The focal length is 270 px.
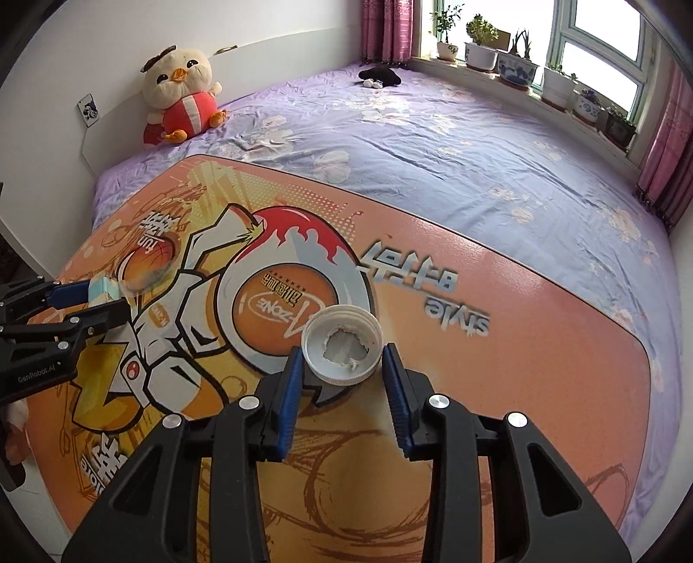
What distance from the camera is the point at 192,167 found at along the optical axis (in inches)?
10.38

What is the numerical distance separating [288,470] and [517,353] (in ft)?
0.442

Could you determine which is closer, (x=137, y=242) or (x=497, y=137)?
(x=137, y=242)

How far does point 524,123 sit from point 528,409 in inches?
54.51

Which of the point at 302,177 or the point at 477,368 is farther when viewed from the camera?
the point at 302,177

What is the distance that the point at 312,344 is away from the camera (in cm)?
13.0

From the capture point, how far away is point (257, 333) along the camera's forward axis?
139 millimetres

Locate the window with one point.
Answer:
(597, 56)

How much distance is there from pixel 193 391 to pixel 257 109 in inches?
45.99

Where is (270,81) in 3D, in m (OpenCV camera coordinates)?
(-0.416, -1.115, 1.098)

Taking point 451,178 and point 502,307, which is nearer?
point 502,307

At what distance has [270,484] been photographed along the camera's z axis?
93 mm

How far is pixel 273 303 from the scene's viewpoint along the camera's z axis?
0.492 feet

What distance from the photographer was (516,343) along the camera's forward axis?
0.129 meters

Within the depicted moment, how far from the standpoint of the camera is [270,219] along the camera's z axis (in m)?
0.194

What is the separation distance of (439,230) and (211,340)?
169 millimetres

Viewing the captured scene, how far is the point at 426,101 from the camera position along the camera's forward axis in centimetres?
99.0

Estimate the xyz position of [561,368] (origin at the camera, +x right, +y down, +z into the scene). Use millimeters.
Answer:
(130, 50, 116)
